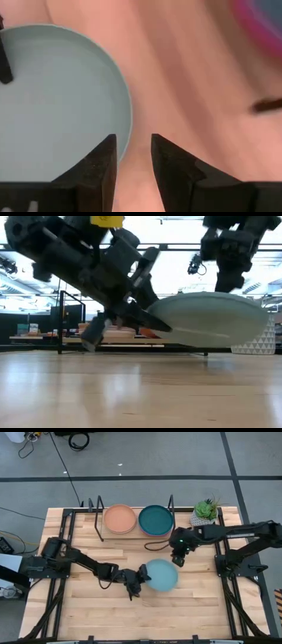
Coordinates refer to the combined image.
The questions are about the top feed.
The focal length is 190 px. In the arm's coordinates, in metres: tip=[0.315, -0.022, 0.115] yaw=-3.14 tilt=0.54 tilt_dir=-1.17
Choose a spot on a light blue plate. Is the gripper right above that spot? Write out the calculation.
Light blue plate: at (31, 113)
Where the gripper would land: (151, 137)
Gap right in the image ≈ -0.129 m
Gap up in the image ≈ 0.025 m
Image right, in the arm's axes = (cos(yaw), sin(yaw)) = (cos(-3.14), sin(-3.14)) = (-1.000, -0.002)
Image up, in the arm's axes = (-sin(yaw), cos(yaw)) = (0.002, -1.000)
Move = gap right × image right + gap up × image up = -0.129 × (-1.000, -0.002) + 0.025 × (0.002, -1.000) = (0.129, -0.025) m
Target = tip + move = (0.315, -0.022) + (0.129, -0.025) = (0.444, -0.047) m
Length of the move = √(0.129² + (-0.025)²) = 0.131 m
Lined up (within 0.02 m)? 0.131 ≥ 0.02, so no
